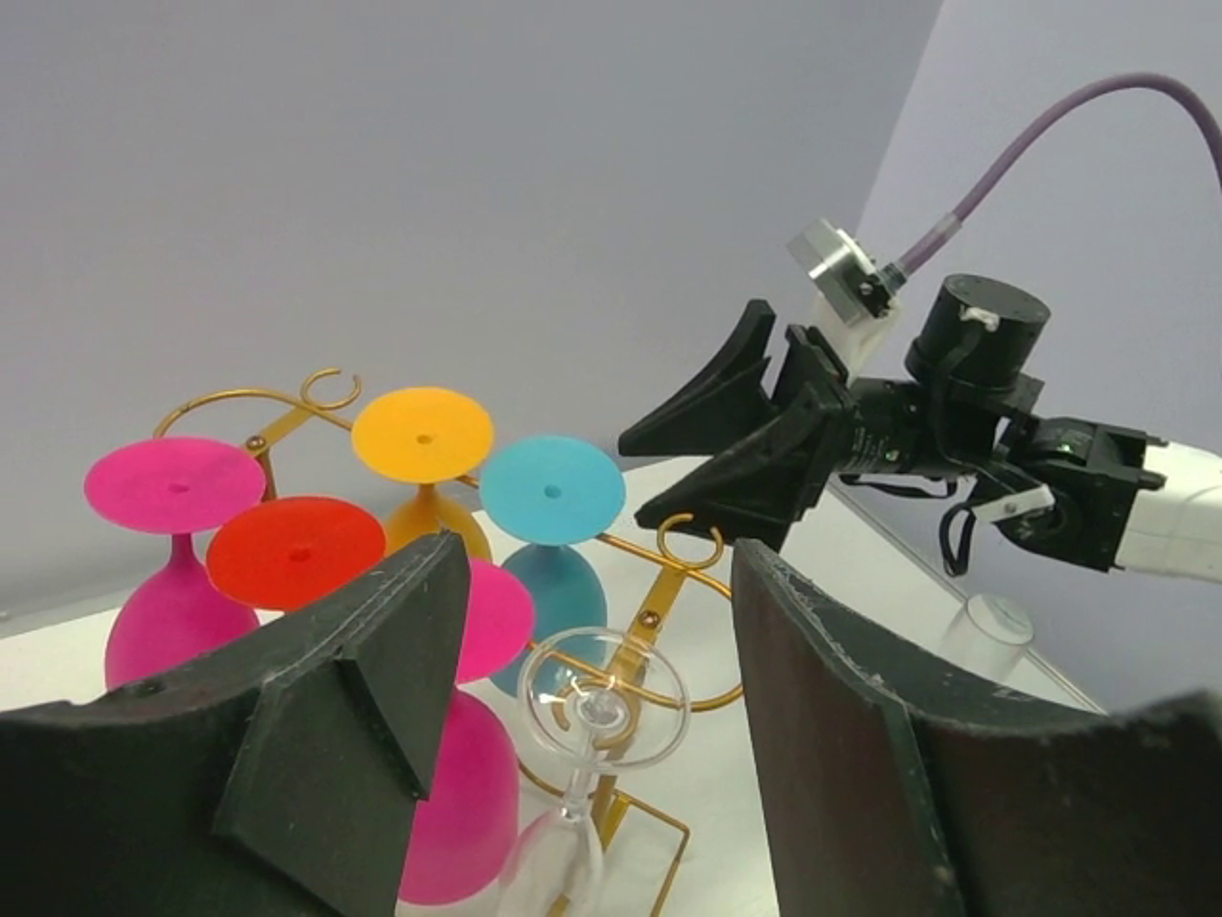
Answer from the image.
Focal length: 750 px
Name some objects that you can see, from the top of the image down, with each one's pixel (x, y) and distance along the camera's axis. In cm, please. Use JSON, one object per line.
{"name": "yellow wine glass", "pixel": [426, 438], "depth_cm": 40.3}
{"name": "pink wine glass", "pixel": [178, 488], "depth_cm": 35.2}
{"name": "gold metal glass rack", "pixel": [650, 619], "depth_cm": 34.7}
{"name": "clear wine glass", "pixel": [602, 700], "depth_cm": 30.3}
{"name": "pink wine glass", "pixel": [463, 837], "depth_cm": 35.6}

